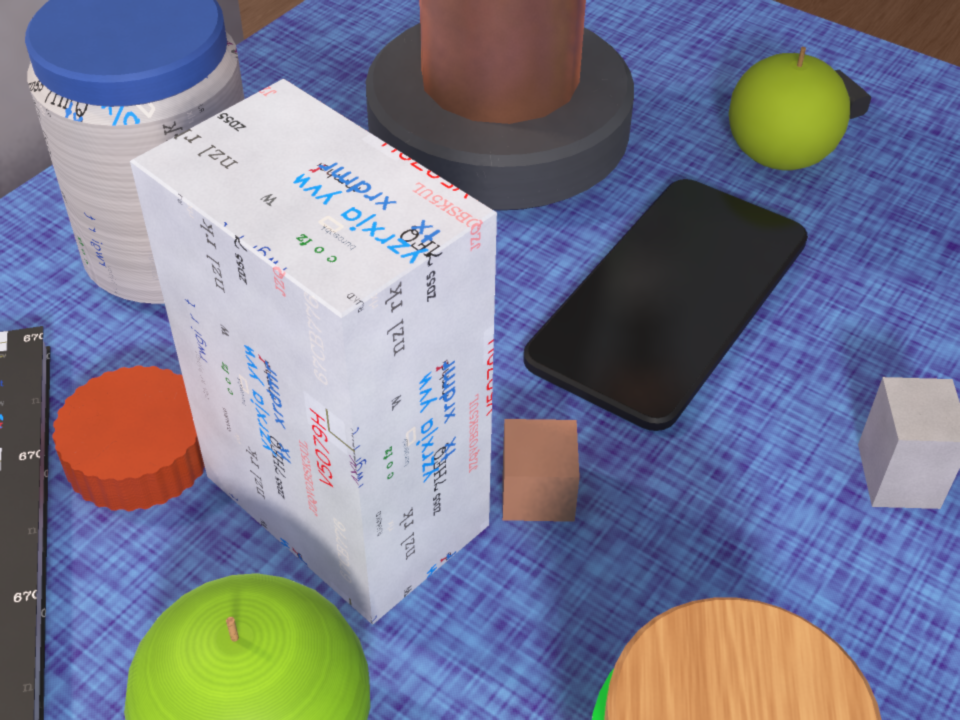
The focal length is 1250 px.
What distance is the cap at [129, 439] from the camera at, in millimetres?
It's roughly 502 millimeters from the lens.
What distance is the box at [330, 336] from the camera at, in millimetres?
It's roughly 360 millimeters from the lens.
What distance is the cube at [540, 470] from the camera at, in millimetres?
It's roughly 482 millimeters from the lens.
